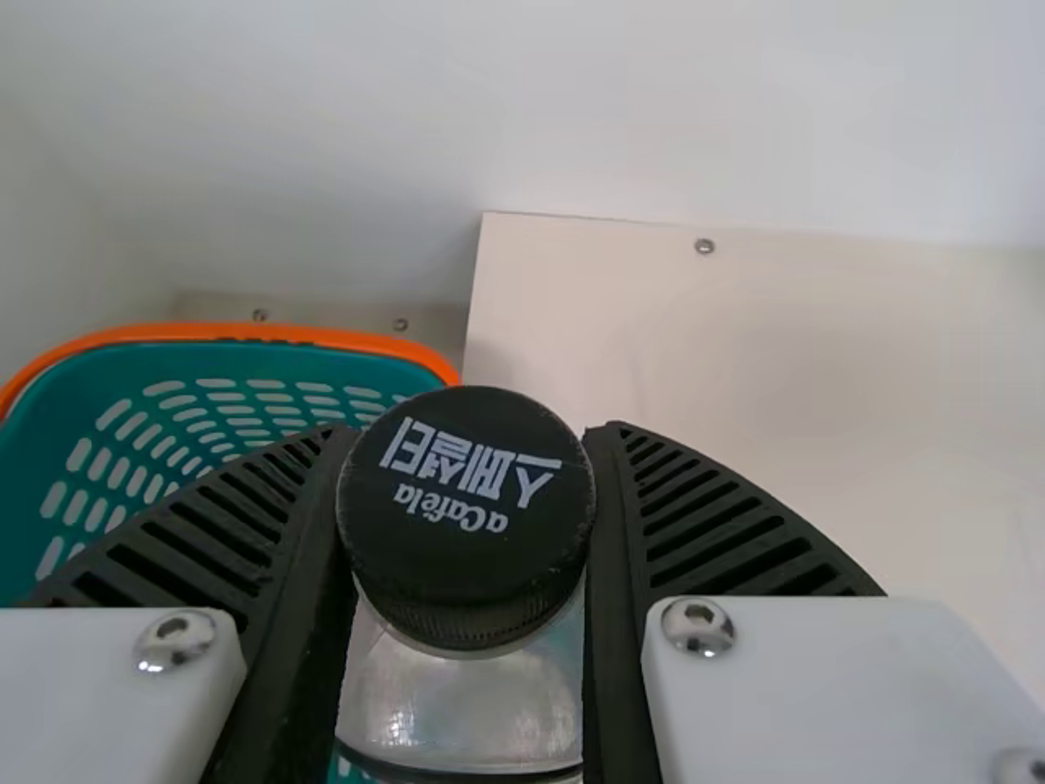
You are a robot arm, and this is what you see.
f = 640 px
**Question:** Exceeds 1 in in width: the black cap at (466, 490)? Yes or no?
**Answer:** yes

